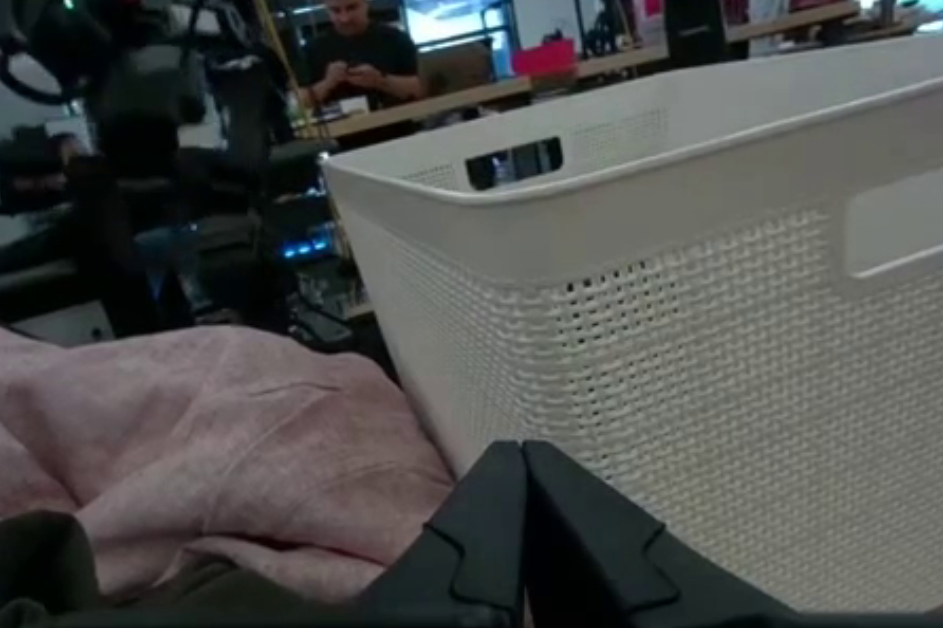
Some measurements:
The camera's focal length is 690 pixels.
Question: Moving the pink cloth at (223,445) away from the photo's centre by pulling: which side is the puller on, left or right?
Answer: Left.

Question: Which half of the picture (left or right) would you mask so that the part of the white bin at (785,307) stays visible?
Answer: Left.

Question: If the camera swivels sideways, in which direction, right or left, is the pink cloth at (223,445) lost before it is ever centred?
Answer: Right.

